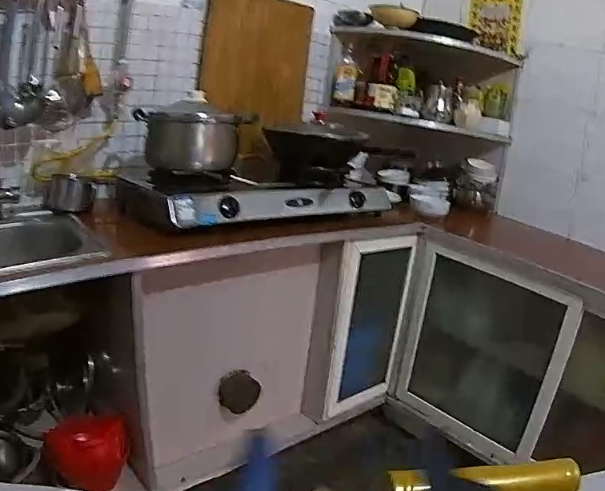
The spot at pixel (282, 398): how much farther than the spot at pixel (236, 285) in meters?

0.241 meters

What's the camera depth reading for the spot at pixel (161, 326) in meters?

1.036 meters

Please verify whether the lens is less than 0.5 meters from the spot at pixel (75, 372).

No

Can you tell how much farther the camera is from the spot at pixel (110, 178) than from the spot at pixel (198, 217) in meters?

0.262 meters

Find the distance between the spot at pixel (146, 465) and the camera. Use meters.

1.083 meters

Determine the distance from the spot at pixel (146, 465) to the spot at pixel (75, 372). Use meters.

0.343 meters

